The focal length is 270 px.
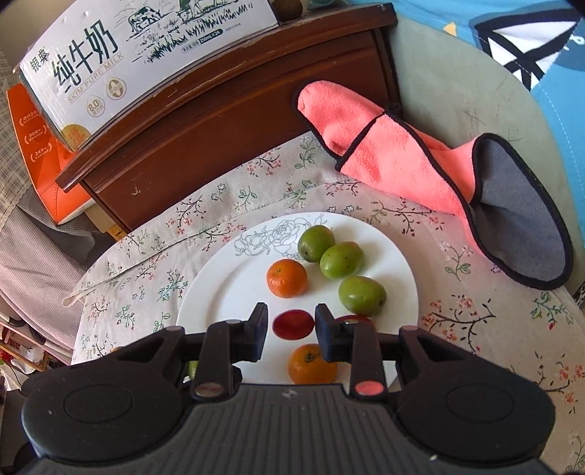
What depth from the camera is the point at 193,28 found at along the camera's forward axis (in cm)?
24.1

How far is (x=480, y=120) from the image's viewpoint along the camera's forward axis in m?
0.187

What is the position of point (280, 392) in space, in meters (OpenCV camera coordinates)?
(-0.002, 0.034, 0.056)

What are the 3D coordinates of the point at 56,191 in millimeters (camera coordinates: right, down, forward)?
(-447, -106, 376)

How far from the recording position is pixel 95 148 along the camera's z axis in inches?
10.23

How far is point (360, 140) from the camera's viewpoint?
27.7cm

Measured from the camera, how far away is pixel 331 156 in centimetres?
31.3

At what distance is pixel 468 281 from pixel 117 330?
382 millimetres

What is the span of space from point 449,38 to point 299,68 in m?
0.173

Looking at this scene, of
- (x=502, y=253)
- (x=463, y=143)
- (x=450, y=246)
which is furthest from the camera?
(x=463, y=143)

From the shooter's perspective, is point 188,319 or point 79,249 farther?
point 79,249

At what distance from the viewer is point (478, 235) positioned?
0.174 meters

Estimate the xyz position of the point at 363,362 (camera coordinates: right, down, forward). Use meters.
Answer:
(0.021, 0.032, 0.069)

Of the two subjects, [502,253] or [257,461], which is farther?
[502,253]

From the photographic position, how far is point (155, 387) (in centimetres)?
5.3

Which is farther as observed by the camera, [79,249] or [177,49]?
[79,249]

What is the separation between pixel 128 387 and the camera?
1.99 inches

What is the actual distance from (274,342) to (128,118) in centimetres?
28.5

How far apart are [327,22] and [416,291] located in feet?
0.929

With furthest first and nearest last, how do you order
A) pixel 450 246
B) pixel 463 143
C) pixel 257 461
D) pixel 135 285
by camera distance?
pixel 135 285 > pixel 463 143 > pixel 450 246 > pixel 257 461

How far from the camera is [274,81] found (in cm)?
27.5

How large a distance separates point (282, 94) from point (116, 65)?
22.9 centimetres

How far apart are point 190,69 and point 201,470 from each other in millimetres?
373
